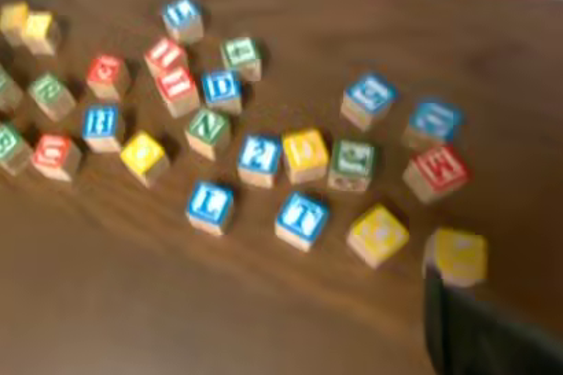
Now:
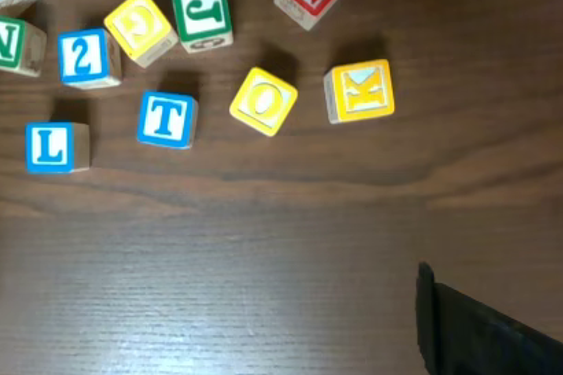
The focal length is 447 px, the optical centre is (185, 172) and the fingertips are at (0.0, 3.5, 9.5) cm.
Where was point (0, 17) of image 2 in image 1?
[213, 113]
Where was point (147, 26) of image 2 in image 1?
[312, 153]
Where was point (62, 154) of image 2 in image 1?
[216, 212]
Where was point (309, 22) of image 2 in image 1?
[428, 195]
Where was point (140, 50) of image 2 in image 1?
[301, 167]
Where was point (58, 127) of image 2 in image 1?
[221, 192]
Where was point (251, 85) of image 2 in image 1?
[375, 218]
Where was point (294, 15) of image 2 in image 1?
[417, 188]
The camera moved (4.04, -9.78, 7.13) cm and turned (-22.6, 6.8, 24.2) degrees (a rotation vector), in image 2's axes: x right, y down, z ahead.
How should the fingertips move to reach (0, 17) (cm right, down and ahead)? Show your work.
Same point in image 1: (213, 113)
Lens distortion: small
With the camera's turn undone = (213, 113) rotated by (22.6, -6.8, -24.2) degrees = (89, -78)
Shift in y = -78 - 17 = -95 px
Pixels from centre = -78 - 172 = -250 px
Depth = (focal length * move down - pixels from centre * move ahead) / shift = (447 * (-9.78) - (-250) * 7.13) / (-95) = (-4371.66 - (-1782.5)) / (-95) = -2589.16 / (-95) = 27.3 cm
Right of the camera: about -11.4 cm
Down from the camera: about -9.6 cm
From the fingertips = (right, down, depth) - fingertips = (-11.4, -9.6, 27.3) - (0.0, 3.5, 9.5) = (-11.4, -13.1, 17.8) cm
Between the fingers? no
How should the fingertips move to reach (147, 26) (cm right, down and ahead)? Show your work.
Same point in image 1: (312, 153)
Lens distortion: small
With the camera's turn undone = (312, 153) rotated by (22.6, -6.8, -24.2) degrees = (209, -75)
Shift in y = -75 - 26 = -101 px
Pixels from centre = -75 - 172 = -247 px
Depth = (focal length * move down - pixels from centre * move ahead) / shift = (447 * (-9.78) - (-247) * 7.13) / (-101) = (-4371.66 - (-1761.11)) / (-101) = -2610.55 / (-101) = 25.8 cm
Right of the camera = (x - centre x) * depth / focal length = (147 - 185) * 25.8 / 447 = -2.2 cm
Down from the camera = (y - centre y) * depth / focal length = (26 - 172) * 25.8 / 447 = -8.4 cm
From the fingertips = (right, down, depth) - fingertips = (-2.2, -8.4, 25.8) - (0.0, 3.5, 9.5) = (-2.2, -11.9, 16.3) cm
Between the fingers? no
